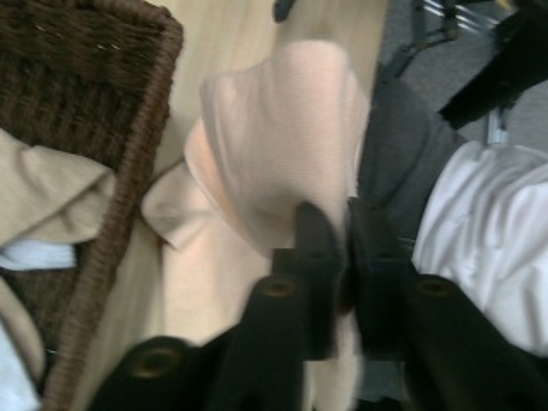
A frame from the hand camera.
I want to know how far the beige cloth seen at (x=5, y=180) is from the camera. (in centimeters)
~22.9 cm
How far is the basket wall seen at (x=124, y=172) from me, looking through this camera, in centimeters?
~17.0 cm
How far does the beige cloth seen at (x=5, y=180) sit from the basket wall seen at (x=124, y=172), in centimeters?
~10.9 cm
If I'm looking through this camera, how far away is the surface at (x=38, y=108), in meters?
~0.264 m
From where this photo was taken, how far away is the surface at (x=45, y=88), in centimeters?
~26.7 cm
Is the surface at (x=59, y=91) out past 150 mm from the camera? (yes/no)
Yes
